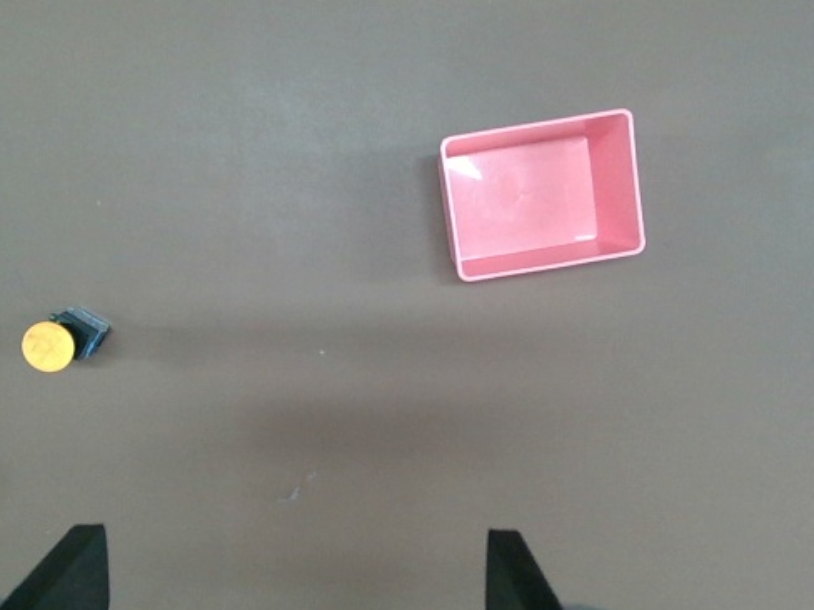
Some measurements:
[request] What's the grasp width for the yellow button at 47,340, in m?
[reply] roughly 0.039 m
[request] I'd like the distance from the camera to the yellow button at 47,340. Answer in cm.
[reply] roughly 48.7 cm
